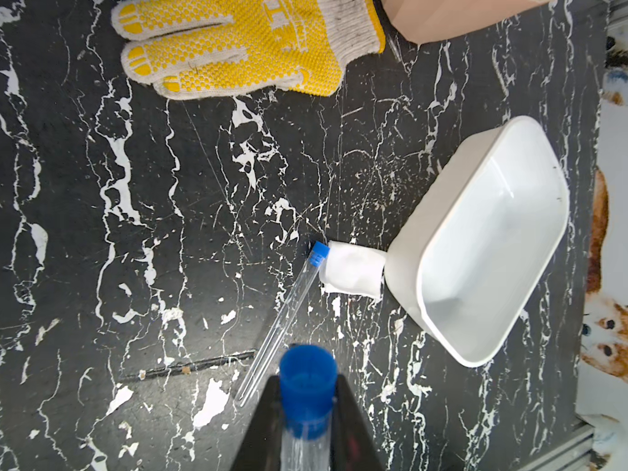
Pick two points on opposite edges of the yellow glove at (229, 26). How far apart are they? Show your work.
Physical span ≈ 23.1 cm
Edges: (113, 24), (381, 29)
Span in pixels = √((381 − 113)² + (29 − 24)²) = 268 px
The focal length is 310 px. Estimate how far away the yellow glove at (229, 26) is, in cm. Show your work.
Distance from the camera = focal length × physical span / span in pixels = 310 × 23.1 / 268 = 26.7 cm
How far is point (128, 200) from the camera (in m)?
0.235
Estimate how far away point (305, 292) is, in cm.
29.2
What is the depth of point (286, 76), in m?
0.263
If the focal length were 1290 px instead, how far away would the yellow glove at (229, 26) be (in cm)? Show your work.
Distance from the camera = focal length × physical span / span in pixels = 1290 × 23.1 / 268 = 111.2 cm
